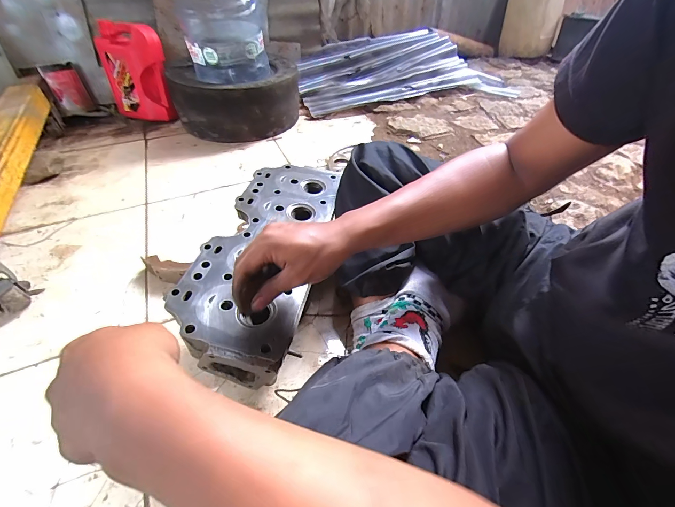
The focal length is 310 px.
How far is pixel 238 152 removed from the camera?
997 millimetres

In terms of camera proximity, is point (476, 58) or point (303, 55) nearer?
point (303, 55)

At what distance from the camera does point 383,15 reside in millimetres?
1573

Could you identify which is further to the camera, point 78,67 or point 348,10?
point 348,10

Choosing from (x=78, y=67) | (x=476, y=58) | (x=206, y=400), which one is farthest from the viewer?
(x=476, y=58)

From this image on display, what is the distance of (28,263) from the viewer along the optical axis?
635 millimetres

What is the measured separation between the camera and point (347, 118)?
4.040 ft

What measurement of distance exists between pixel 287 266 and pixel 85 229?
64.8cm

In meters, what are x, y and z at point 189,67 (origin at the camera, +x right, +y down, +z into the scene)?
(-0.510, -0.639, 1.064)

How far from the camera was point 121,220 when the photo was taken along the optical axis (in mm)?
749

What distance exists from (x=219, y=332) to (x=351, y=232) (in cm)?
20.4

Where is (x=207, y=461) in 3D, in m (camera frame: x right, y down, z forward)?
(-0.059, 0.094, 0.140)

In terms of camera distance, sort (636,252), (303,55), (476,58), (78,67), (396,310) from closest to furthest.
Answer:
(636,252) → (396,310) → (78,67) → (303,55) → (476,58)

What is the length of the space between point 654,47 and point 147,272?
0.746 meters

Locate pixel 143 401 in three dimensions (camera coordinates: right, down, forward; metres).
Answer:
(-0.095, 0.072, 0.152)

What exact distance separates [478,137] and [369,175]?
2.684 ft

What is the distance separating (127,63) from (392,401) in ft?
4.107

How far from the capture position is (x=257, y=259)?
32.4 centimetres

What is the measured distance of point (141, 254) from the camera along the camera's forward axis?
66.4 cm

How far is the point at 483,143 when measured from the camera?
3.623ft

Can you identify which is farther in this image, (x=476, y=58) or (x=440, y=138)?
(x=476, y=58)

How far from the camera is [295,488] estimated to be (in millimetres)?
137

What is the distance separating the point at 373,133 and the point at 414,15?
989 mm
